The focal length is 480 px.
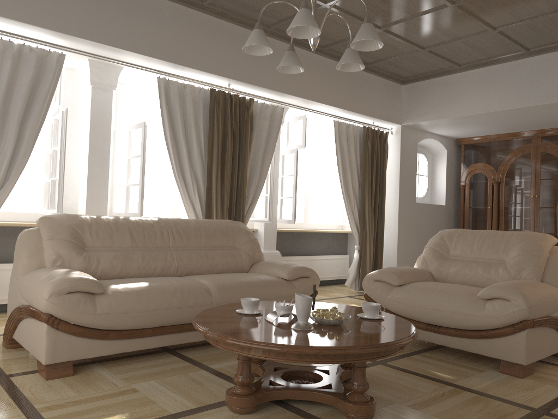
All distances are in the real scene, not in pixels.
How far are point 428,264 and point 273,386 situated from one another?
2149mm

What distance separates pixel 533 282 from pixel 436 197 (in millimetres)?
4494

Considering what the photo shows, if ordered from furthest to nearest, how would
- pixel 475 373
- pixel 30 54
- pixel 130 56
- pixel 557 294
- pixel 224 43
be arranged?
pixel 224 43 > pixel 130 56 > pixel 30 54 > pixel 557 294 > pixel 475 373

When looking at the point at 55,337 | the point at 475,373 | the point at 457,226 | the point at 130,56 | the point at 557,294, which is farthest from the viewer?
the point at 457,226

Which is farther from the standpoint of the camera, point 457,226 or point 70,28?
point 457,226

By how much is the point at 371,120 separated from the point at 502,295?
3835mm

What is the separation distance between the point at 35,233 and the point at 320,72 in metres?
3.64

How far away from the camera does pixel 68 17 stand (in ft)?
12.5

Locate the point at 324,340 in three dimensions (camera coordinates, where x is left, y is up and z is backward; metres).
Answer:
(-0.20, -0.57, -2.11)

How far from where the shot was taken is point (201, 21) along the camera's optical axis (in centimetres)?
459

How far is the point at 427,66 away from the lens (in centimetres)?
602

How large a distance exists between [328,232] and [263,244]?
1.26 meters

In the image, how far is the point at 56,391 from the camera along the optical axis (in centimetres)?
244

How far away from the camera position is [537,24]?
467 centimetres

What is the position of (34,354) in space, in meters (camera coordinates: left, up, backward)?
(1.39, -0.82, -2.74)

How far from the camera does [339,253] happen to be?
23.7ft

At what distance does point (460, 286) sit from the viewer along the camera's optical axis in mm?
3505

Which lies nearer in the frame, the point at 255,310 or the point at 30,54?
the point at 255,310

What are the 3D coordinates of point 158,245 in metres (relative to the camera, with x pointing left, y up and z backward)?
(0.91, -0.27, -3.67)

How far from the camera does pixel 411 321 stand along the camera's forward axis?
11.7 feet

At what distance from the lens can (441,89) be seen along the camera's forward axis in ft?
20.6

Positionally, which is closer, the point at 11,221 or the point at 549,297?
the point at 549,297

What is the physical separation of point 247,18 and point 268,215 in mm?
2137
